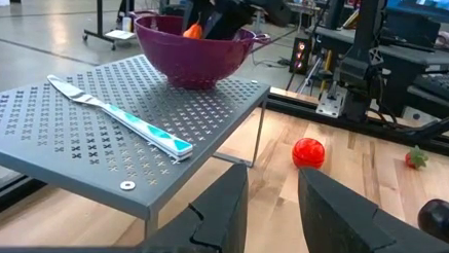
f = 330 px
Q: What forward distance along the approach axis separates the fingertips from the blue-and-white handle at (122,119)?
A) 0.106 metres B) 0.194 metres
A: B
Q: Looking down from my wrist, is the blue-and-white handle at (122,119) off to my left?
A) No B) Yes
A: B
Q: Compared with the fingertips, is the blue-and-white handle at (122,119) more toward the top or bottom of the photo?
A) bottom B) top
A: B
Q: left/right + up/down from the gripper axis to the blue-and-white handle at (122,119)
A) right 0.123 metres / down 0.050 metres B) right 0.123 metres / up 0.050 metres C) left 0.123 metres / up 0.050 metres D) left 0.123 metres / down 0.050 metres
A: D
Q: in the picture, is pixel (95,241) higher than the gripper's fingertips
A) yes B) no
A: B
